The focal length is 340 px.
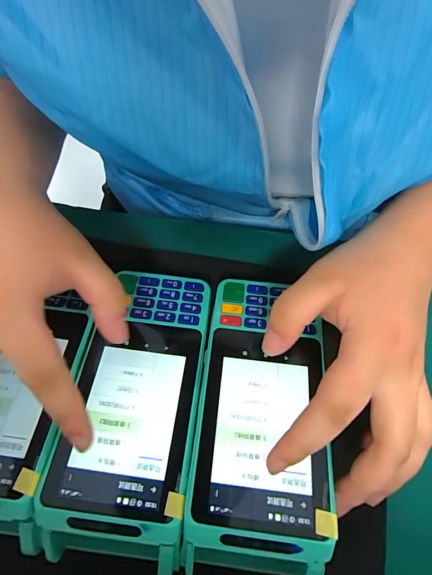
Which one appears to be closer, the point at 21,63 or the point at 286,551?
the point at 21,63

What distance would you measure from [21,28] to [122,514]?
229mm

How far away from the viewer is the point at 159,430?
0.635 feet

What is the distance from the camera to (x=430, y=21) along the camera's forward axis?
124 mm

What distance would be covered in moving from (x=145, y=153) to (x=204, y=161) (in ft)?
0.108

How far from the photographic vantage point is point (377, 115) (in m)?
0.152

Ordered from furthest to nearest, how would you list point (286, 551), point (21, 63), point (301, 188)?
point (301, 188), point (286, 551), point (21, 63)

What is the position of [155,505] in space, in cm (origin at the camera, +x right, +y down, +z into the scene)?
(-3.0, 10.8, 17.6)

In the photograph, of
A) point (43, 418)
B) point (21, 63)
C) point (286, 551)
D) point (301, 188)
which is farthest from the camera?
point (301, 188)

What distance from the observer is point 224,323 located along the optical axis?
8.74 inches

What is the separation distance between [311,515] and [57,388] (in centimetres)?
13.8

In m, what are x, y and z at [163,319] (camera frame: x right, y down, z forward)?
(-0.034, 0.020, 0.224)

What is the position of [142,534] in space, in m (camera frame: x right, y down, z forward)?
(-0.035, 0.119, 0.173)

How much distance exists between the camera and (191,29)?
0.136 meters

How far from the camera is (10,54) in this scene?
0.471 feet

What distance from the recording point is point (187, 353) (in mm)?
215

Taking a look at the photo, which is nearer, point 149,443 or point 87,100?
point 87,100

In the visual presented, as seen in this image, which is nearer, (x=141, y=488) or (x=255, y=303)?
(x=141, y=488)

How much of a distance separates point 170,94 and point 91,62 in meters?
0.038

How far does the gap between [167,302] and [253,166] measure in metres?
0.107

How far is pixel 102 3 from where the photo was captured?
5.42 inches

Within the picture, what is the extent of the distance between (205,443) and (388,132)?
186 mm

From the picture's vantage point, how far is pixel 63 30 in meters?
0.141
